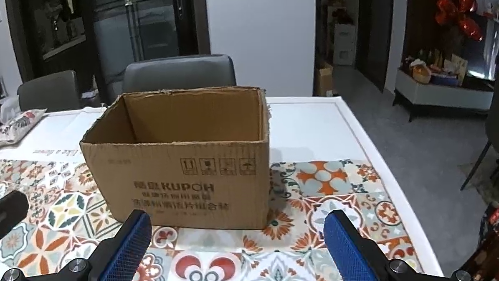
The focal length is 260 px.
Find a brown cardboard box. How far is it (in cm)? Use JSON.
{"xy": [186, 157], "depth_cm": 27.2}
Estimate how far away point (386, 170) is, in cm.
42.0
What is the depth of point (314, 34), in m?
1.32
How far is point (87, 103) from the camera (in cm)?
218.7
